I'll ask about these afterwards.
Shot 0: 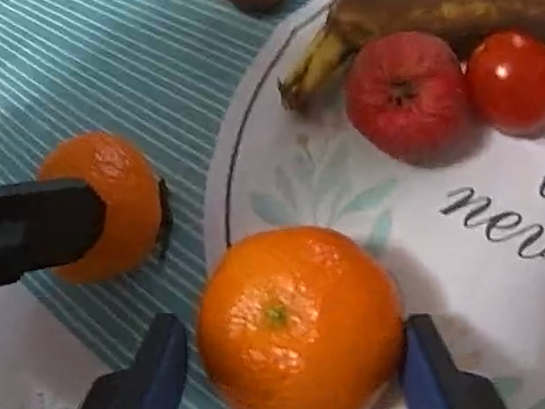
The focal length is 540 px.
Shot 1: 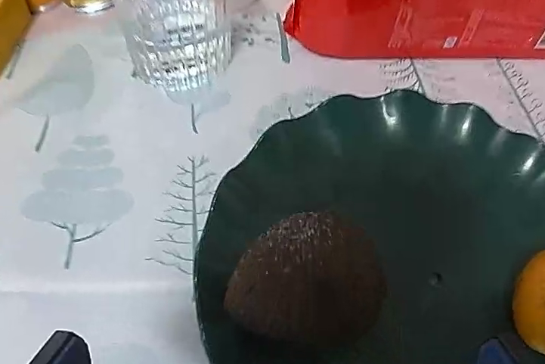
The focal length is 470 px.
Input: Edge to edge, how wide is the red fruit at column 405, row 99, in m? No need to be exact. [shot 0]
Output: 0.03
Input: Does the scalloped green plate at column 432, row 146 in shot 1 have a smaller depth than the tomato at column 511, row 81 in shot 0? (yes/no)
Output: no
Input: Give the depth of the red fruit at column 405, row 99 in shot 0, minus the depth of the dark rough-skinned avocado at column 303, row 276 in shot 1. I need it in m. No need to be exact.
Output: -0.06
